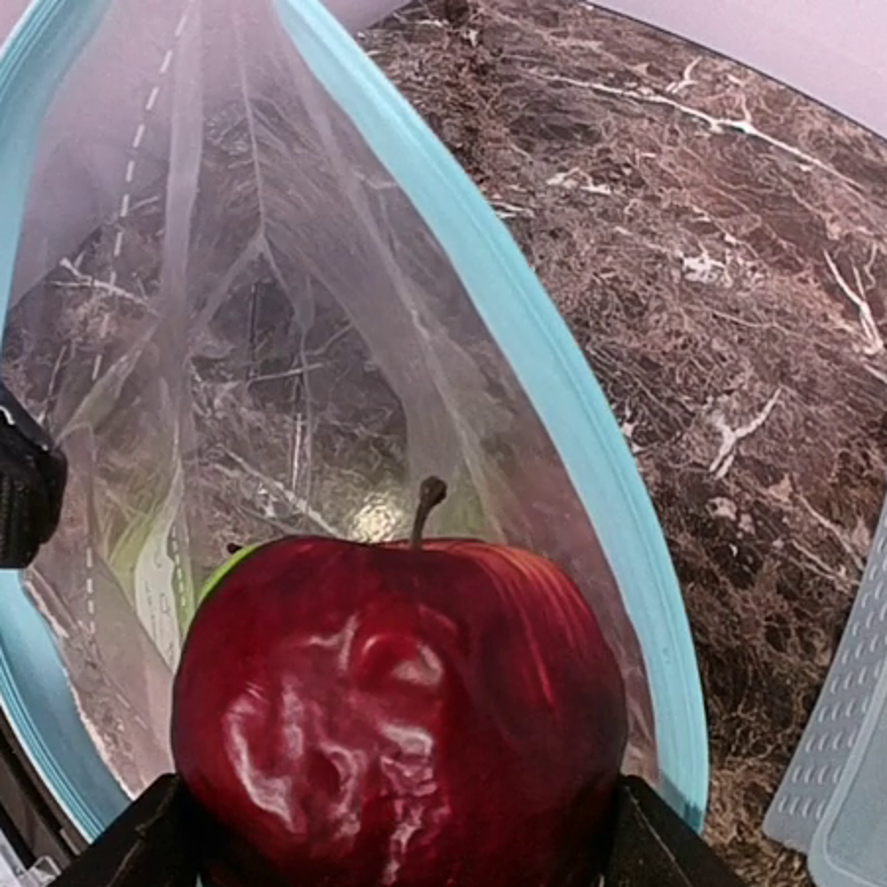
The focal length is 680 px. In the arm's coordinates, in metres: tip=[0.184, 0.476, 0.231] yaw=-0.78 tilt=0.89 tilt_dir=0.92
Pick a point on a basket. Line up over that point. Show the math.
Basket: at (878, 797)
Where the gripper would land: (401, 815)
Gap right in the image ≈ 0.199 m
Gap up in the image ≈ -0.033 m (measured parallel to the ground, though from here the point appears above the landing spot)
Image right, in the arm's axes = (cos(yaw), sin(yaw)) = (cos(-0.78), sin(-0.78)) = (0.711, -0.703)
Image up, in the arm's axes = (-sin(yaw), cos(yaw)) = (0.703, 0.711)
Move = gap right × image right + gap up × image up = 0.199 × (0.711, -0.703) + (-0.033) × (0.703, 0.711) = (0.118, -0.163) m
Target = tip + move = (0.184, 0.476) + (0.118, -0.163) = (0.302, 0.313) m
Distance to move = √(0.118² + (-0.163)²) = 0.201 m
Lined up before the move (within 0.02 m)? 0.201 ≥ 0.02, so no
